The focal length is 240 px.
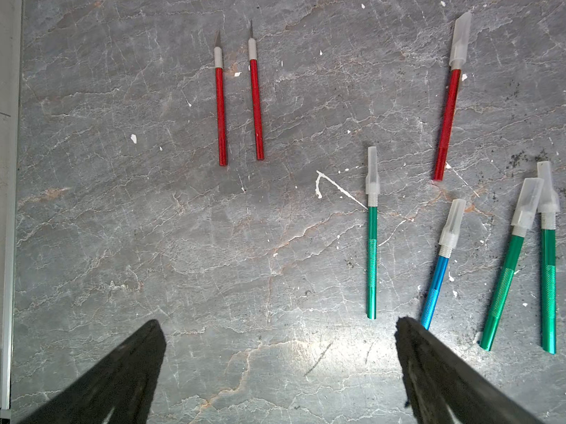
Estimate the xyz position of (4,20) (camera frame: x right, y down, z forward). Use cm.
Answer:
(-34.2, -22.0, 28.0)

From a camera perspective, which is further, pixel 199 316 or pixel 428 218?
pixel 199 316

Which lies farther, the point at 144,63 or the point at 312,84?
the point at 144,63

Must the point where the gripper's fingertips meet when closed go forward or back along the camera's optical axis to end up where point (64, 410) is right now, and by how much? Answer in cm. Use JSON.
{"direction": "back", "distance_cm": 3.9}

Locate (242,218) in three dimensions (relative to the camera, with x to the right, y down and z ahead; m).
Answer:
(-0.040, 0.006, 0.237)

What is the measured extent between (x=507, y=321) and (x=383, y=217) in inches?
5.07

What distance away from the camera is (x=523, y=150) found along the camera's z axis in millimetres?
208

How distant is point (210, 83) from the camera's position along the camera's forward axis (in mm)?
243

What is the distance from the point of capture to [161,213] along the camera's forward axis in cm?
24.8

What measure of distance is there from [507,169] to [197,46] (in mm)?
316

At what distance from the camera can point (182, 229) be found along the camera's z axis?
24.5 centimetres

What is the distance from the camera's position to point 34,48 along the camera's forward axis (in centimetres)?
27.1

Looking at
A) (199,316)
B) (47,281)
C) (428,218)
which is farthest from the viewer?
(47,281)

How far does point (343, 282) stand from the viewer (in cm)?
22.5

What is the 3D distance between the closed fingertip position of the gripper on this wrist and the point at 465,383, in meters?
0.059

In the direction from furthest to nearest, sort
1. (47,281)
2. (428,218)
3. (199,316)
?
(47,281)
(199,316)
(428,218)

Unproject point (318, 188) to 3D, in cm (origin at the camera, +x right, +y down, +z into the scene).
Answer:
(3.4, -2.1, 22.9)

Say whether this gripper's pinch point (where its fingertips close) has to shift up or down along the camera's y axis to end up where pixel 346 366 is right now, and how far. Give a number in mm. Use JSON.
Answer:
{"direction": "down", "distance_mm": 85}

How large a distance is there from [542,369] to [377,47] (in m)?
0.299

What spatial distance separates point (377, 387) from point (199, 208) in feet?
0.751

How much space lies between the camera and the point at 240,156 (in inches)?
9.38

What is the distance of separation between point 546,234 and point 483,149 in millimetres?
81

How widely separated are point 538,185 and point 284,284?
0.748 feet

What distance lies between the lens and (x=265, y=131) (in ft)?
0.773

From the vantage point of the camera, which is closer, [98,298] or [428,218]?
[428,218]

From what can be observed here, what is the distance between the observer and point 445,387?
0.237ft

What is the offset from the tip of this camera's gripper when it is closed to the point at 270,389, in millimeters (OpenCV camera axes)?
(-12, 110, 135)
